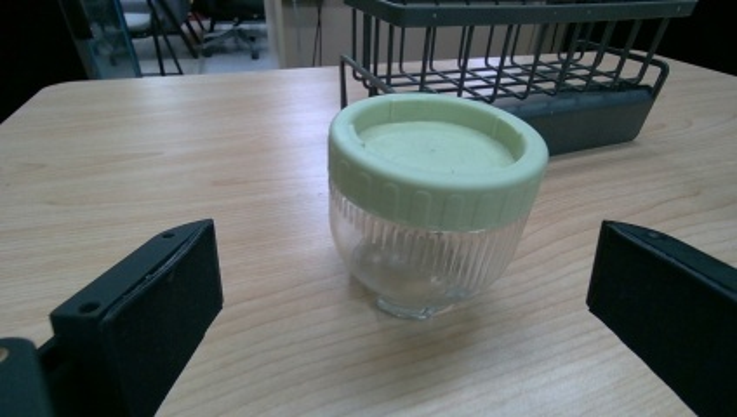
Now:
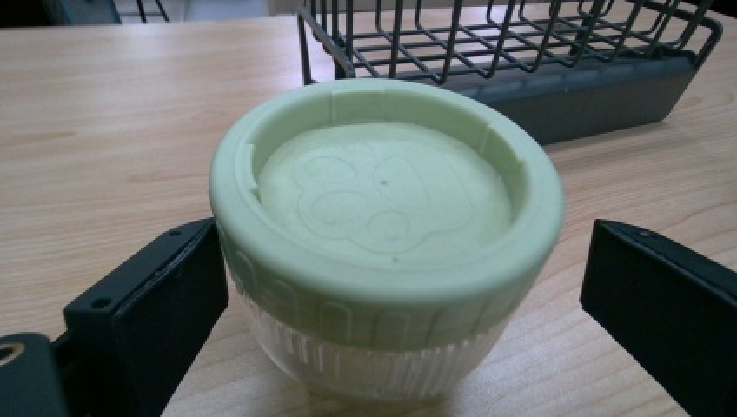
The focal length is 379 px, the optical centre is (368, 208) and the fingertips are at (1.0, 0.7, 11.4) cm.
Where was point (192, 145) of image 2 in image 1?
[256, 160]
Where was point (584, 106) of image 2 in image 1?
[567, 126]
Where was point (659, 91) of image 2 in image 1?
[626, 115]
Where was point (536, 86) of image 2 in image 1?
[527, 109]
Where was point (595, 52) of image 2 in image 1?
[572, 86]
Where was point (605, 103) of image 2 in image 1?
[584, 124]
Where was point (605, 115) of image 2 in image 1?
[585, 134]
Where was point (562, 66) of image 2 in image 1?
[547, 96]
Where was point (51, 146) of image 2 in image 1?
[145, 162]
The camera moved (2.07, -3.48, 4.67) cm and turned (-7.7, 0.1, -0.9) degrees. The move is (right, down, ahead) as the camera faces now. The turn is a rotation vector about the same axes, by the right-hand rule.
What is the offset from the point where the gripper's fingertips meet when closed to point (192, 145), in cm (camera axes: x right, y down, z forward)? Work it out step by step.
In image 1: (256, 160)
Lens distortion: small
Corrected for the turn = (256, 160) rotated by (7.7, -0.1, 0.9) degrees = (253, 105)
Parallax in x = 253 - 192 = 61 px
Pixels from centre = 253 - 368 = -115 px
Depth = (focal length · move right - pixels from centre · move ahead) / parallax = (379 · 2.07 - (-115) · 4.67) / 61 = (784.53 - (-537.05)) / 61 = 1321.58 / 61 = 21.7 cm
Right of the camera = (x - centre x) · depth / focal length = (192 - 368) · 21.7 / 379 = -10.1 cm
Down from the camera = (y - centre y) · depth / focal length = (145 - 208) · 21.7 / 379 = -3.6 cm
From the fingertips = (right, down, depth) - fingertips = (-10.1, -3.6, 21.7) - (1.0, 0.7, 11.4) = (-11.1, -4.3, 10.3) cm
Between the fingers? no
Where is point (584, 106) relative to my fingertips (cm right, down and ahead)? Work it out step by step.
In image 1: (567, 126)
Lens distortion: small
Corrected for the turn = (567, 126) rotated by (7.7, -0.1, 0.9) degrees = (576, 74)
Parallax in y = 74 - 106 = -32 px
Pixels from centre = 74 - 208 = -134 px
Depth = (focal length · move down - pixels from centre · move ahead) / parallax = (379 · (-3.48) - (-134) · 4.67) / (-32) = (-1318.92 - (-625.78)) / (-32) = -693.14 / (-32) = 21.7 cm
Right of the camera = (x - centre x) · depth / focal length = (584 - 368) · 21.7 / 379 = 12.4 cm
Down from the camera = (y - centre y) · depth / focal length = (106 - 208) · 21.7 / 379 = -5.8 cm
From the fingertips = (right, down, depth) - fingertips = (12.4, -5.8, 21.7) - (1.0, 0.7, 11.4) = (11.4, -6.5, 10.3) cm
Between the fingers? no
